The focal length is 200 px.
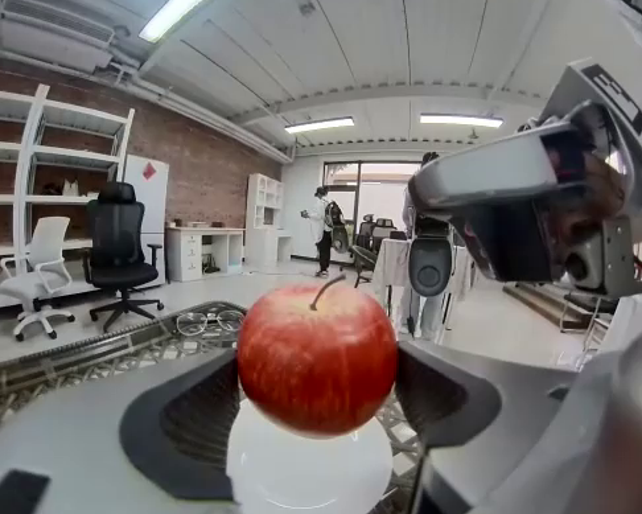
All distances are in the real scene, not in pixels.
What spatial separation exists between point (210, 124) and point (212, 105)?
38.3 centimetres

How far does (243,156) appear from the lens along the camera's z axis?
10.922 ft

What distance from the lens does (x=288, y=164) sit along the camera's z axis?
13.865 ft

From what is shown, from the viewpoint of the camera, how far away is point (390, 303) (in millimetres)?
2003

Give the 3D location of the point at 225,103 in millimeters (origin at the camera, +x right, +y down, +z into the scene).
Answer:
(-1452, -2376, 2374)

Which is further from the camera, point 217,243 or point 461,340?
point 217,243

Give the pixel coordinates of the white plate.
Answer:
(308, 498)

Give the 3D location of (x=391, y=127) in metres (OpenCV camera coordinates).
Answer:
(1.269, -2.268, 3.017)

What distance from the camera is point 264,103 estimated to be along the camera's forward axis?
2.475 meters

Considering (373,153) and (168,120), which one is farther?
(373,153)

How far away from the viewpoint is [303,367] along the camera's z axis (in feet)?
0.201

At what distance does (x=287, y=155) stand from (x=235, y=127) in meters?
1.590

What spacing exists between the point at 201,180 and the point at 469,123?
3.856 meters

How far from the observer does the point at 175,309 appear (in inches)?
57.79

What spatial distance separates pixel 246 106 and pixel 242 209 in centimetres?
181.7

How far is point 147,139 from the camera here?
1.733 metres

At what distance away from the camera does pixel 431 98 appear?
72.50 inches

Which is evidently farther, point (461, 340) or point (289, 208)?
point (289, 208)
